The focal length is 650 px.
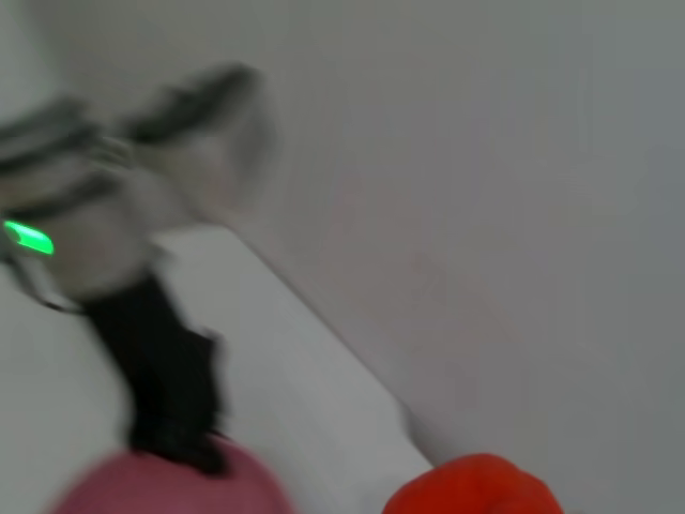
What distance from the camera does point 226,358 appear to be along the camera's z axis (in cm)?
63.0

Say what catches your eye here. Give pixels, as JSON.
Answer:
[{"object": "orange", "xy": [476, 487]}]

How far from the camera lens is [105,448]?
514 mm

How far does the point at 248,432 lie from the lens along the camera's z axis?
22.14 inches
